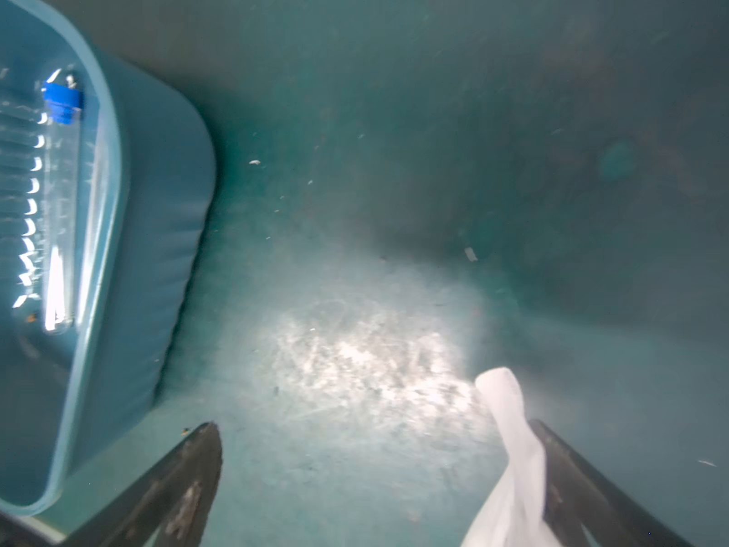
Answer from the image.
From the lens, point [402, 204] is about 15.6 centimetres away.
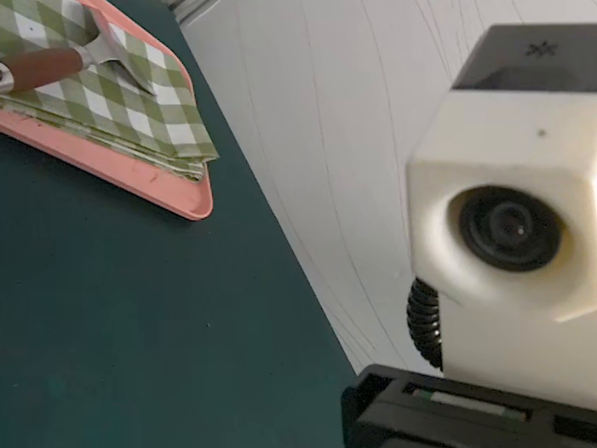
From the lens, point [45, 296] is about 43.7 centimetres away.
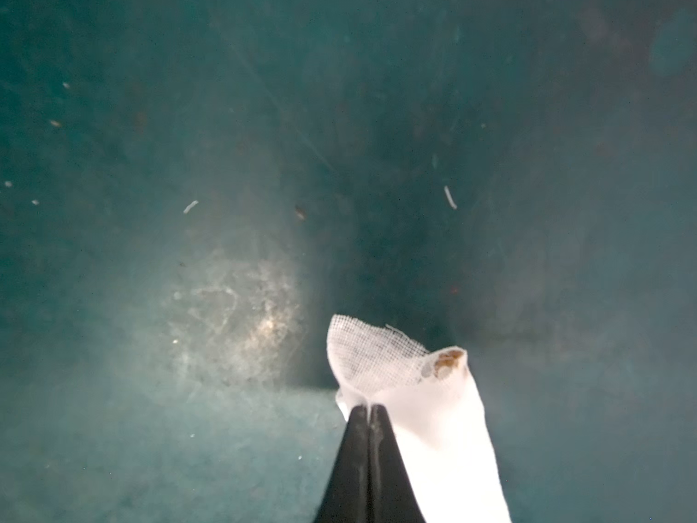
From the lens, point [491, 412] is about 11.3 centimetres away.
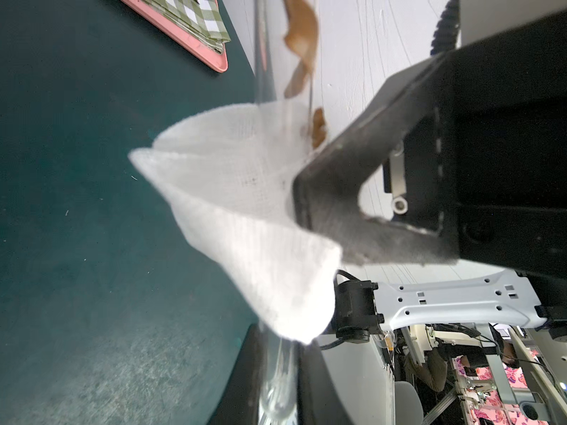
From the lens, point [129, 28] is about 31.0 centimetres away.
